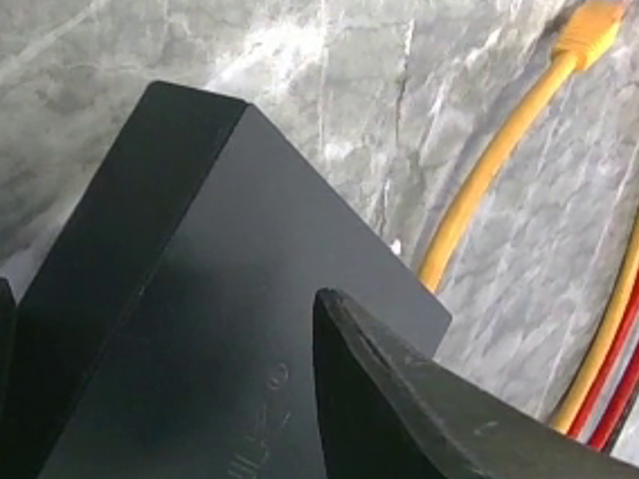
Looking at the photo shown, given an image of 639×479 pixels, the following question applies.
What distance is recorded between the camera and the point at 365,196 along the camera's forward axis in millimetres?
225

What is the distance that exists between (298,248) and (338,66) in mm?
57

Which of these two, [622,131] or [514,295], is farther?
[622,131]

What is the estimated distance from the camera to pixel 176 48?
0.536ft

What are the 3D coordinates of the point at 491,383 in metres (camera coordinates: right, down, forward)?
(0.058, 0.049, 0.315)

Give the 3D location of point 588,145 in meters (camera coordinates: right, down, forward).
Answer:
(0.093, -0.034, 0.325)

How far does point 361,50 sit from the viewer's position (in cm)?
20.8

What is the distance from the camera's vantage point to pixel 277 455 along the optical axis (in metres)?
0.179

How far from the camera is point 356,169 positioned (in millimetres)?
219

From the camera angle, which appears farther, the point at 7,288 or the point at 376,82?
the point at 376,82

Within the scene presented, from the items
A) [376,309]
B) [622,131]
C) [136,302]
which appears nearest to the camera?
[136,302]

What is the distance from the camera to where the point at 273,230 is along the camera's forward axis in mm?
158

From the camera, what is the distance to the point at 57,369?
0.137 m

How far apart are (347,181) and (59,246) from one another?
8.8cm

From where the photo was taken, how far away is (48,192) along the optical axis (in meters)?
0.149

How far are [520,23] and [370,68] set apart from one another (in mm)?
71

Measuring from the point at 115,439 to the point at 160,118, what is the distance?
0.178 feet

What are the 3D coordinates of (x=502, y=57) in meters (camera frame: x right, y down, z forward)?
(0.052, -0.052, 0.260)

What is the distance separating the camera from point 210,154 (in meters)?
0.142

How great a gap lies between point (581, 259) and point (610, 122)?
52 mm

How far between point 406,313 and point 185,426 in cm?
6.7

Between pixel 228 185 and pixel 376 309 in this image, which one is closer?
pixel 228 185

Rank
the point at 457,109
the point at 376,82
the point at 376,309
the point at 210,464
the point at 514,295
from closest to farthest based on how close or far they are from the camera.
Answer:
the point at 210,464 < the point at 376,309 < the point at 376,82 < the point at 457,109 < the point at 514,295
